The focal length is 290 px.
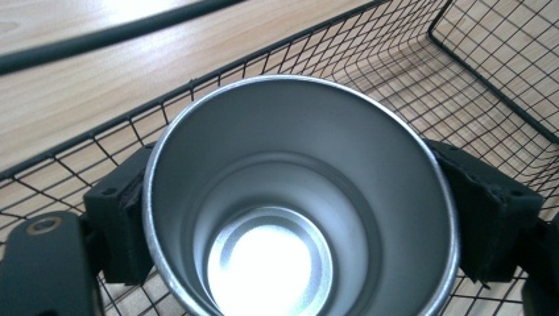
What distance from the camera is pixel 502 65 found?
24.5 centimetres

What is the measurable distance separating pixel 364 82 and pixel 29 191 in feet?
0.782

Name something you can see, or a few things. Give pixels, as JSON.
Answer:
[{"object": "black cable", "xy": [119, 36]}, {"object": "shiny steel cup", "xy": [299, 198]}]

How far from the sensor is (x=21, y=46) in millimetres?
207

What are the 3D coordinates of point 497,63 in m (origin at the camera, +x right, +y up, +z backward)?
(0.205, 0.088, -0.265)

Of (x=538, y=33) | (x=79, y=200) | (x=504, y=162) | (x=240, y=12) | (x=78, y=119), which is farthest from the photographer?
(x=538, y=33)

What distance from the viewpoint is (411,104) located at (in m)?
0.228

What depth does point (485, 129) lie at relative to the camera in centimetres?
22.8

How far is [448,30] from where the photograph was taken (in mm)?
275

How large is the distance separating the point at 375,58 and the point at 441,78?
0.198 feet

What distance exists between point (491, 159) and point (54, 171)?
29.9 cm

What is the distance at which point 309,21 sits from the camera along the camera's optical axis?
258mm

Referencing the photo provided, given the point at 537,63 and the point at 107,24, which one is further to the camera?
the point at 537,63

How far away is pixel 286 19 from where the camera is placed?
0.841ft

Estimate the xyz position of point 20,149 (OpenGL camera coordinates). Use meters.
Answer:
(-0.158, 0.005, -0.173)

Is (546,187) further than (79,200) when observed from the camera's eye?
Yes

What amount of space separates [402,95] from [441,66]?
5.8 centimetres

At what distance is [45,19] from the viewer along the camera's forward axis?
0.220m
